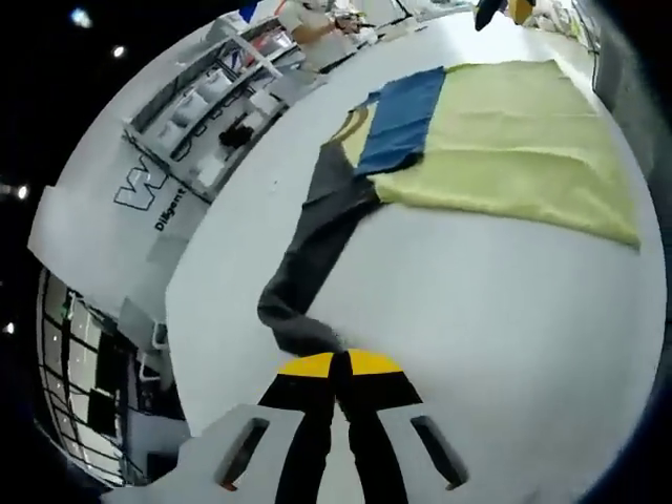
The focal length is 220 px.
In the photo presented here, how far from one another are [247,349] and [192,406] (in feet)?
0.639

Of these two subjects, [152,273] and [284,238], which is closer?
[284,238]

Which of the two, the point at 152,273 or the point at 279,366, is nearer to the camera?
the point at 279,366

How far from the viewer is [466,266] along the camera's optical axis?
14.1 centimetres

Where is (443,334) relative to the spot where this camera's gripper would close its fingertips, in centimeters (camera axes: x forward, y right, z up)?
(0.4, 7.0, -0.4)

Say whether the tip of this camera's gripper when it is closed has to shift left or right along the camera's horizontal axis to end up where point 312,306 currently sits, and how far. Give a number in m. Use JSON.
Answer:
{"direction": "left", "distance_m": 0.025}

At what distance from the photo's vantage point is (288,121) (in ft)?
2.552

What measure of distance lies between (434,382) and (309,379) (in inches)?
3.40

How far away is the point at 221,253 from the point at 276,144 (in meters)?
0.422

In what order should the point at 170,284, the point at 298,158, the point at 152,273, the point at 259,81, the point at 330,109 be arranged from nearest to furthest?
1. the point at 298,158
2. the point at 330,109
3. the point at 170,284
4. the point at 152,273
5. the point at 259,81

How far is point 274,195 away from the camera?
0.409 m

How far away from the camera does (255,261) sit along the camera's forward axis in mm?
320

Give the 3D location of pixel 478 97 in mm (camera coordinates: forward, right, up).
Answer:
(210, 191, 215)

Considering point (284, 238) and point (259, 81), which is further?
point (259, 81)

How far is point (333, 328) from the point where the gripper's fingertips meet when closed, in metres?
0.060

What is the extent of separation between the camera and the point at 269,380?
0.189 metres

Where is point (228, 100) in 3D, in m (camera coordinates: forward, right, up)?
(2.057, -1.415, 1.902)

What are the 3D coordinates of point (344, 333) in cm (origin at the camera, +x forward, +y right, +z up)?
(17.3, 0.3, -6.6)

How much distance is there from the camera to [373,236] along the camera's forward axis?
8.16 inches

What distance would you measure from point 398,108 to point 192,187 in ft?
7.997

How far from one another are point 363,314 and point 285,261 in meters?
0.120

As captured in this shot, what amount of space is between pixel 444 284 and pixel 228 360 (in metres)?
0.272

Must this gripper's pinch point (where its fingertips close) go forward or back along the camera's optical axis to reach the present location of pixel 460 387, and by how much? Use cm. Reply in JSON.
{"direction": "back", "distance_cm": 2.1}

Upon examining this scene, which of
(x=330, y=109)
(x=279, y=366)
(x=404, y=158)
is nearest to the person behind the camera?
(x=279, y=366)

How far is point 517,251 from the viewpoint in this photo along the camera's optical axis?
12.0 cm

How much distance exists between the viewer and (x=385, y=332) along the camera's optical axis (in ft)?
0.504

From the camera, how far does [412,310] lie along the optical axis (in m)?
0.150
